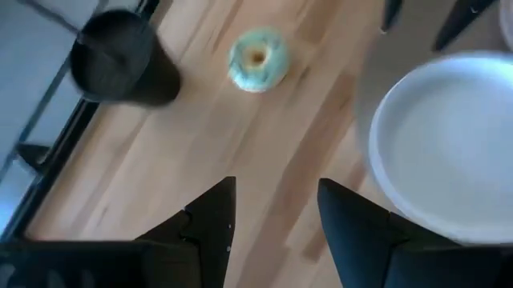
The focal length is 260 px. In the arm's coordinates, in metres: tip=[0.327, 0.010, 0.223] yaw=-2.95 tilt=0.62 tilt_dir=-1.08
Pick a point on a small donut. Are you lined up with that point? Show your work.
Small donut: pixel (259, 59)
Going straight down, the gripper lands at: (304, 203)
Offset right in the picture ~ -0.049 m
Offset up in the picture ~ 0.185 m
Picture right, in the arm's axes = (cos(yaw), sin(yaw)) = (cos(-2.95), sin(-2.95)) = (-0.982, -0.190)
Picture up, in the arm's axes = (-sin(yaw), cos(yaw)) = (0.190, -0.982)
Move = offset right * picture right + offset up * picture up = -0.049 * (-0.982, -0.190) + 0.185 * (0.190, -0.982) = (0.083, -0.172) m
Target = tip + move = (0.327, 0.010) + (0.083, -0.172) = (0.410, -0.162) m
Length of the move = sqrt(0.083**2 + (-0.172)**2) = 0.191 m
Lined up (within 0.02 m)? 0.191 >= 0.02, so no
